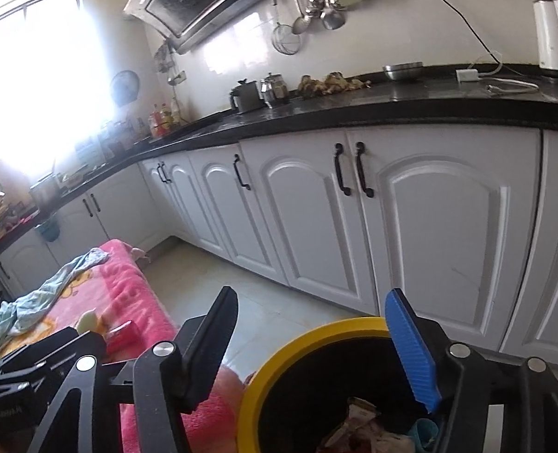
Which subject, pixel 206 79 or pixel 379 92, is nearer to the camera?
pixel 379 92

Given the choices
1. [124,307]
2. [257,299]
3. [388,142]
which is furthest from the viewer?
[257,299]

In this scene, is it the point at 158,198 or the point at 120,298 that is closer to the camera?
the point at 120,298

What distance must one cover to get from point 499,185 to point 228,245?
1153 mm

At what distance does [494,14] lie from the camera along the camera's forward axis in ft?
1.651

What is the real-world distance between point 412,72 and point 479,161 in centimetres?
52.1

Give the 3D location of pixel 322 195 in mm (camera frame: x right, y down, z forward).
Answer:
(112, -80, 726)

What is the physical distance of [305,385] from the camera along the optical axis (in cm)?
36.2

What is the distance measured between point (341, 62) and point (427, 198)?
81.2 centimetres

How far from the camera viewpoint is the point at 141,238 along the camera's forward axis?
182.6 cm

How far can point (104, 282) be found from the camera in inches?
23.20

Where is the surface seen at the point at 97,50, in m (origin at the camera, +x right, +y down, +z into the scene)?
(-1.632, -1.493, 1.733)

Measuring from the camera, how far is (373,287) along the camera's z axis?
77.9 cm

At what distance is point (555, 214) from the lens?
0.316m

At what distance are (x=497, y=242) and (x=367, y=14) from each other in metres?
0.939

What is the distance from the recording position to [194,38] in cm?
145.2

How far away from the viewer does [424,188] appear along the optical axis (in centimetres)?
50.4

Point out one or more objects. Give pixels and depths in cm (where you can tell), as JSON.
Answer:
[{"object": "black counter", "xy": [430, 104], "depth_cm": 39.0}, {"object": "yellow-rimmed black bin", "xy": [267, 369], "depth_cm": 33.6}, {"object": "crumpled teal cloth", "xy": [32, 307]}]
